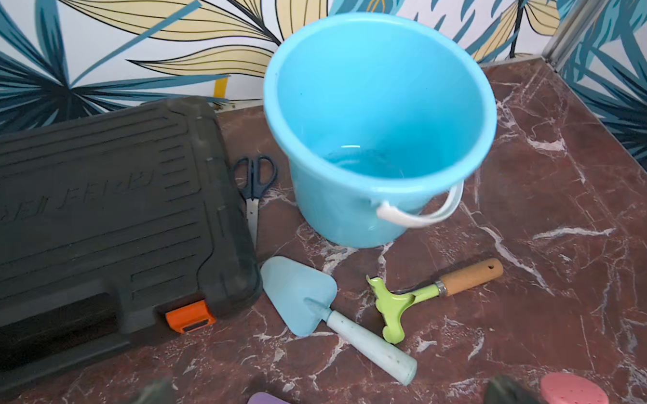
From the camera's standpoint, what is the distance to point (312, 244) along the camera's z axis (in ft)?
1.391

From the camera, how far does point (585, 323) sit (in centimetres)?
38.8

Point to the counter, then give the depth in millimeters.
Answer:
(568, 268), 424 millimeters

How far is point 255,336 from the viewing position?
36.5 centimetres

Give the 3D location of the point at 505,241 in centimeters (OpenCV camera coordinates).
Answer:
(25.0, 5.1, 43.9)

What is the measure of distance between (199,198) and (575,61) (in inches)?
30.19

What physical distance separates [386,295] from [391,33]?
286 mm

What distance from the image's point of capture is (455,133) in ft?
1.122

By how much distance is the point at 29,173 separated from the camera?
1.187ft

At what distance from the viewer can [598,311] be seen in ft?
1.301

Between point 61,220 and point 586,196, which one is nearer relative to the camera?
point 61,220

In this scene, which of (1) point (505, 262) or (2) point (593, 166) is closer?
(1) point (505, 262)

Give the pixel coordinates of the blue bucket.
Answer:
[332,213]

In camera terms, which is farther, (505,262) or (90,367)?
(505,262)

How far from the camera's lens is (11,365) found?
299 mm

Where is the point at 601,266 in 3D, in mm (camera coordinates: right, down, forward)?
(374, 81, 427)

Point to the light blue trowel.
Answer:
(306,299)

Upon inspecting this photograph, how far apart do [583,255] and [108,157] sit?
614 mm

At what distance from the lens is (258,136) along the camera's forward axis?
1.666 ft

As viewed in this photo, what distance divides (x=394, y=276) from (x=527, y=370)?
174 millimetres
